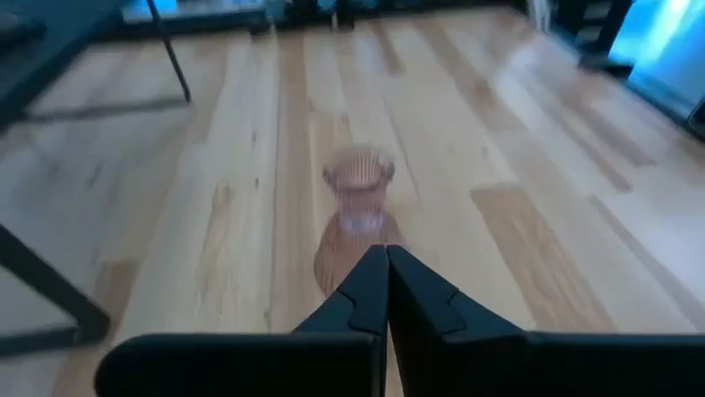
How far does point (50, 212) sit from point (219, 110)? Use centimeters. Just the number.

19.7

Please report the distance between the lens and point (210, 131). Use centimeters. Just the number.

39.7

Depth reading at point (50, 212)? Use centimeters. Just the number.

31.8

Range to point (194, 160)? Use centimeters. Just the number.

36.0

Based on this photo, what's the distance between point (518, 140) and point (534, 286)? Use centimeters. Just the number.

16.9

